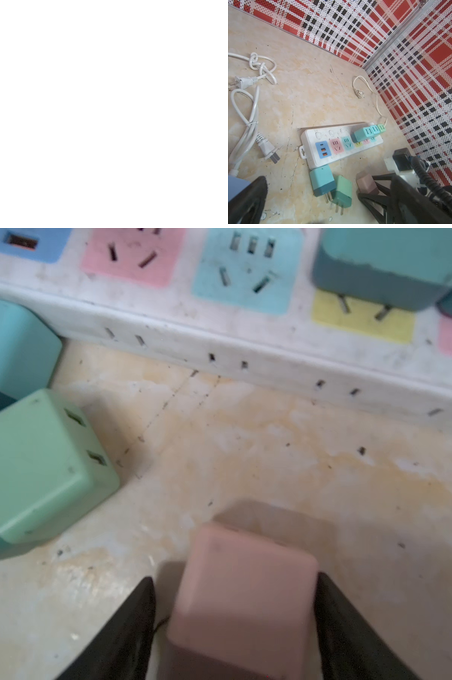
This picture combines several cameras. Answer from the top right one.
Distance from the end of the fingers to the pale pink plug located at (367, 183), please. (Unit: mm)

257

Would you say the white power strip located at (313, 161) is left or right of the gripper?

left

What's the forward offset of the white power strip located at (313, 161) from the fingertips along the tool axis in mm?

122

